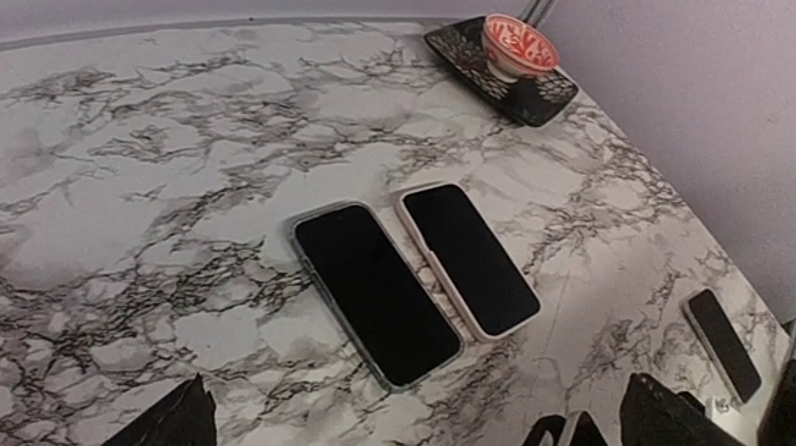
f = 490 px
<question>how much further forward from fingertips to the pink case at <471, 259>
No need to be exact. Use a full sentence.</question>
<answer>The approach-axis offset between the TCP and the pink case at <471, 259> is 27 centimeters.</answer>
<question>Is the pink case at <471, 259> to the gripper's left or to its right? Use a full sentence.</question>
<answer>Measured against the claw, the pink case at <471, 259> lies right.</answer>
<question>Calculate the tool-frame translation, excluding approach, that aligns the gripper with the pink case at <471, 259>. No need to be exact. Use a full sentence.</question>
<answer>Aligning the claw with the pink case at <471, 259> in the end effector's frame takes 5 centimeters to the right and 16 centimeters down.</answer>
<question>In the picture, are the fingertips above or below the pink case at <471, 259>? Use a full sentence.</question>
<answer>The fingertips appear below the pink case at <471, 259> in the picture.</answer>
